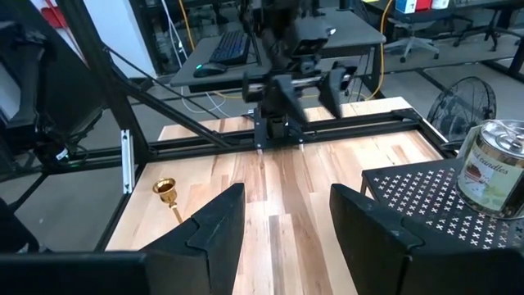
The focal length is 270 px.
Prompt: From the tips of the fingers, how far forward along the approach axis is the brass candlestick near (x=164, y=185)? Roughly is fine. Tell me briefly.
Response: 0.25 m in the pointing direction.

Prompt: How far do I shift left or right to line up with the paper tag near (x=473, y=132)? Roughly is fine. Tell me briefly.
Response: Roughly 0.25 m right.

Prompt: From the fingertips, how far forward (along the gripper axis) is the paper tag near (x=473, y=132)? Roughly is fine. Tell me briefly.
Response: 0.22 m in the pointing direction.

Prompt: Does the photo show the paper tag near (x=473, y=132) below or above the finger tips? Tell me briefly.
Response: The paper tag near (x=473, y=132) appears above the finger tips in the photo.

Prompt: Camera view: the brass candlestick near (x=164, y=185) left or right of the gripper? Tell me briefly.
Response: Pretty sure it's left.

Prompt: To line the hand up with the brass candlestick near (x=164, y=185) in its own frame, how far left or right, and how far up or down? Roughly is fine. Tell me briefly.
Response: You'd move 0.16 m left and 0.13 m down.

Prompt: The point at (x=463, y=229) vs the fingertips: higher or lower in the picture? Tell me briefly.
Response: In the picture, the point at (x=463, y=229) appears lower than the fingertips.

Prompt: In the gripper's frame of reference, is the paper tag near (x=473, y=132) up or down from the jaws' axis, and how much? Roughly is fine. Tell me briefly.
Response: Move 0.04 m down.

